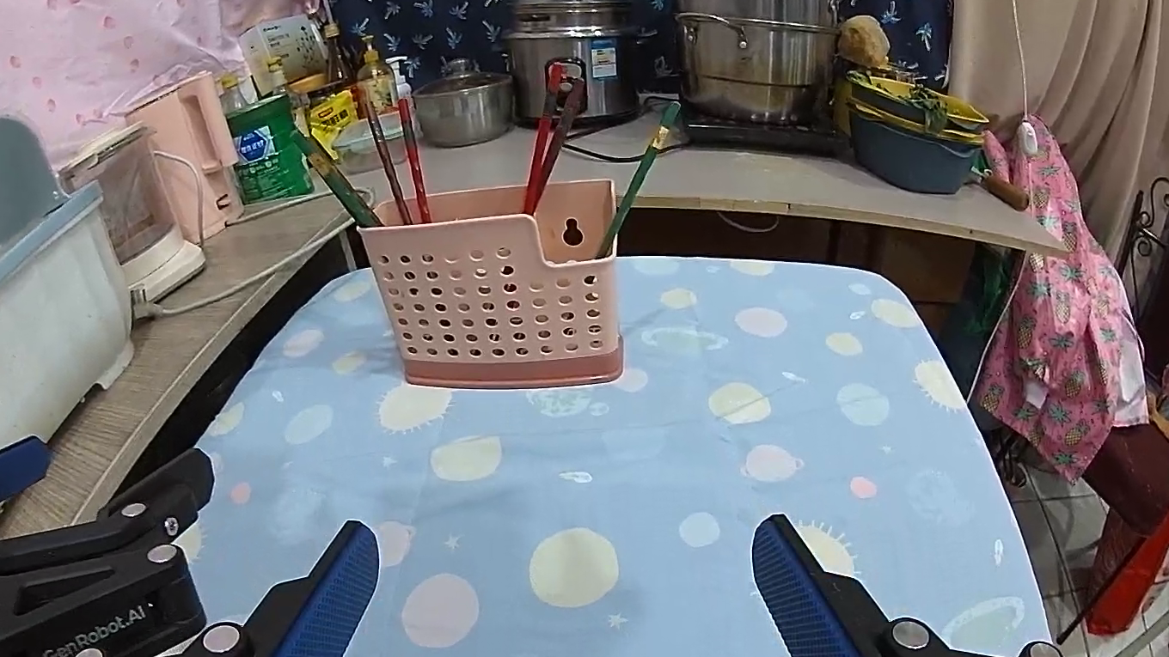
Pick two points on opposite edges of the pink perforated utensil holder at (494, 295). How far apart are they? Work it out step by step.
Physical size ≈ 16.2 cm
Edge pixels: (486, 188), (496, 387)
Apparent size = sqrt((496 - 486)^2 + (387 - 188)^2) = 199 px
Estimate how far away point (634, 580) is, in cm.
29.5
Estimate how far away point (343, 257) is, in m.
0.726
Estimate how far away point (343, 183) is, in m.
0.330
